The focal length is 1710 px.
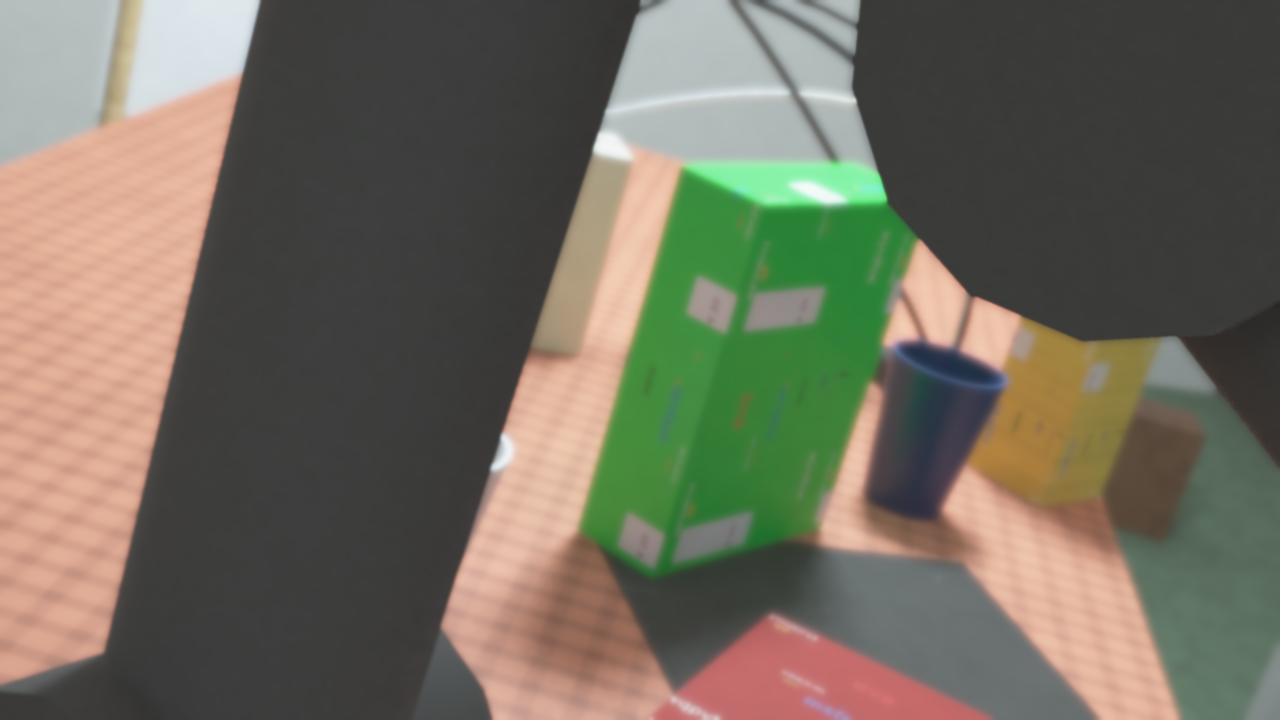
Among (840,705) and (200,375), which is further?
(840,705)

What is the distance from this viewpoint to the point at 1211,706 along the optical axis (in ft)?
9.42

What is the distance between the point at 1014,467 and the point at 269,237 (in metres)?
0.96

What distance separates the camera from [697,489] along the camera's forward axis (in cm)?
91.2

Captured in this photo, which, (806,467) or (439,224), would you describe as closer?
(439,224)

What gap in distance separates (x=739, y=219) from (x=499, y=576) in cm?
21.9

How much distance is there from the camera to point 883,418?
42.91 inches

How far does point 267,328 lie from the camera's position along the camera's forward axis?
30.2 cm

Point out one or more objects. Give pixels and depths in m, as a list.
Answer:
- box [746, 362]: 0.896 m

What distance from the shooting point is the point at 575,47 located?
0.29 metres

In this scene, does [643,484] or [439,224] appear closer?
[439,224]

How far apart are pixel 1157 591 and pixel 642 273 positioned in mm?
2150

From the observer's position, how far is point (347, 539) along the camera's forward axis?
0.32 metres

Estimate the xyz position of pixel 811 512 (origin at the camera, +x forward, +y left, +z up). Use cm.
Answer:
(102.2, -10.3, -9.1)

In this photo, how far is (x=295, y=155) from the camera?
0.959 ft

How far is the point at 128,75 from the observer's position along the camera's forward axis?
6.601ft

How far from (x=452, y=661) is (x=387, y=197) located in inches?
5.48

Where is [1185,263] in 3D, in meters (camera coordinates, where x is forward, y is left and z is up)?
(0.242, -0.077, 0.014)
